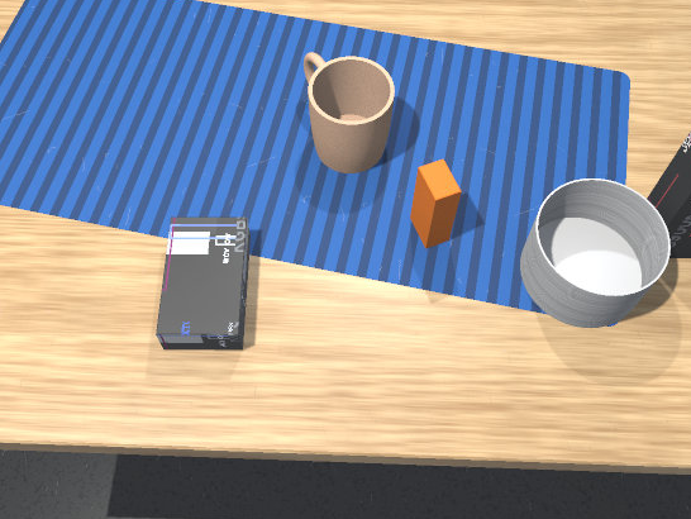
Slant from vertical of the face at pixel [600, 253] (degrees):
90
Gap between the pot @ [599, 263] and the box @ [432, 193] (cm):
6.9
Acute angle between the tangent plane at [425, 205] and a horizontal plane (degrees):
90
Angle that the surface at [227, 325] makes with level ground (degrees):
0
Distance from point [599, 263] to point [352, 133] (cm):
26.2
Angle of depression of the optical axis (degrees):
64
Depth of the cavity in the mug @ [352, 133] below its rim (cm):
8.3
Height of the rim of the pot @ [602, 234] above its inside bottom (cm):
6.8
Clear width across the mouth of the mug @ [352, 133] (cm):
7.3
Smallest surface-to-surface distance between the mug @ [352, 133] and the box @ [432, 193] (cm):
6.4
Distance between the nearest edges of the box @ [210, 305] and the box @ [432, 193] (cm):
15.6
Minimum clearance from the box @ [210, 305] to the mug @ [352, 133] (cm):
10.5
